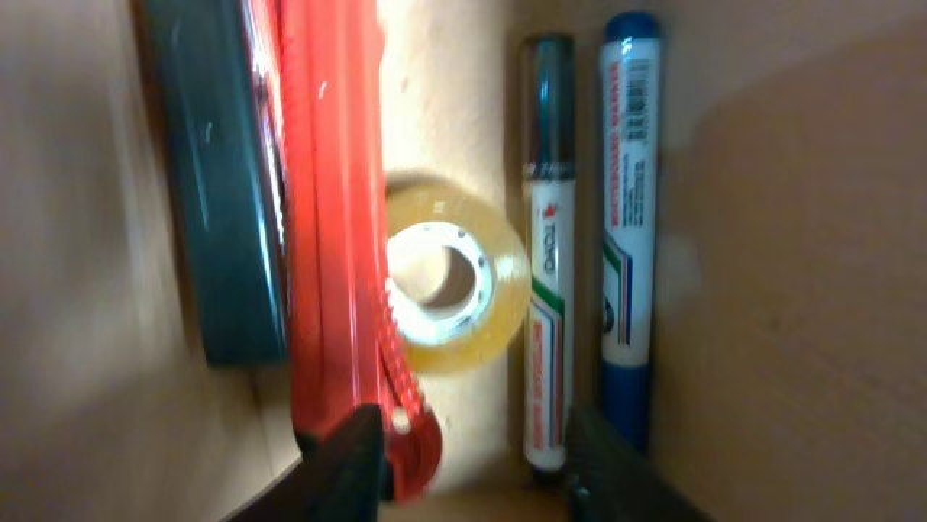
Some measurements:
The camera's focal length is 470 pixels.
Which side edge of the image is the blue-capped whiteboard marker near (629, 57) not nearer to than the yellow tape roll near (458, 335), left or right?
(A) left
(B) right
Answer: (A) left
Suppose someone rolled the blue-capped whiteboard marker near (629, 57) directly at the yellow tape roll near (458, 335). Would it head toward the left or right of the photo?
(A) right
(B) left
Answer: (B) left
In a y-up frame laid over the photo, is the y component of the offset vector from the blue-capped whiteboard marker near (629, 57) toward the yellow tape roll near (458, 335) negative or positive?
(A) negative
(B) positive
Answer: (A) negative
